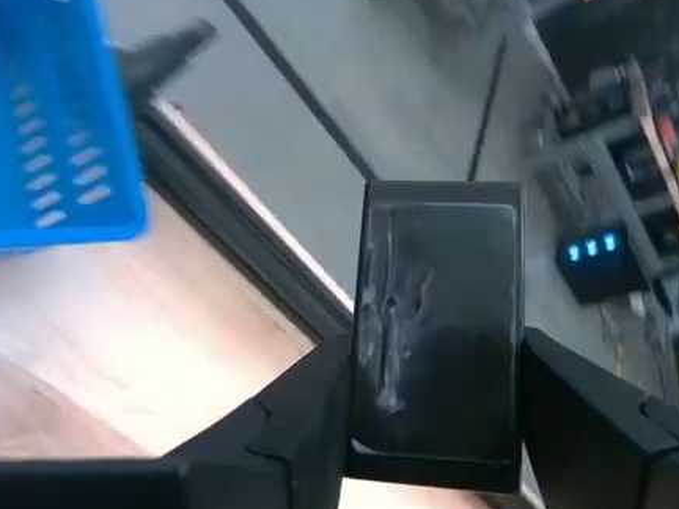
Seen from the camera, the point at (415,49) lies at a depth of 2.70 metres.
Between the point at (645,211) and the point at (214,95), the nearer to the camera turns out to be the point at (214,95).
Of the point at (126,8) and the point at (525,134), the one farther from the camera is the point at (525,134).
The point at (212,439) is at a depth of 0.07 metres.
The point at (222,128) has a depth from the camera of 1.50 metres.
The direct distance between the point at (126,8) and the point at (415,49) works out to 1.70 metres.
